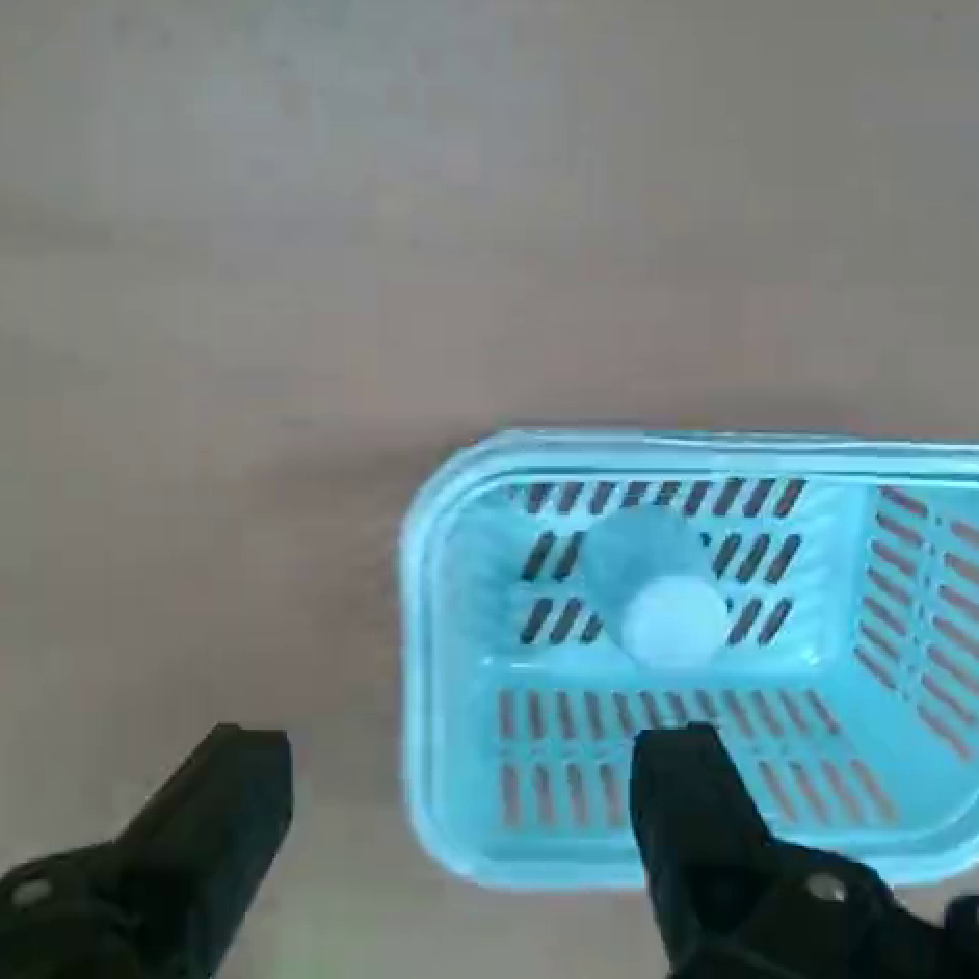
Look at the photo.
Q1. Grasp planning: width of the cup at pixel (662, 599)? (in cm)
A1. Approx. 6.2 centimeters.

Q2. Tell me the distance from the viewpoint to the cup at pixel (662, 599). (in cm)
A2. Approx. 38.8 centimeters.

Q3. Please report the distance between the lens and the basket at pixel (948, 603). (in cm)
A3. Approx. 39.5 centimeters.

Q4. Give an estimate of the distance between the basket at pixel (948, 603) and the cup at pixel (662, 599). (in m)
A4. Approx. 0.144 meters.

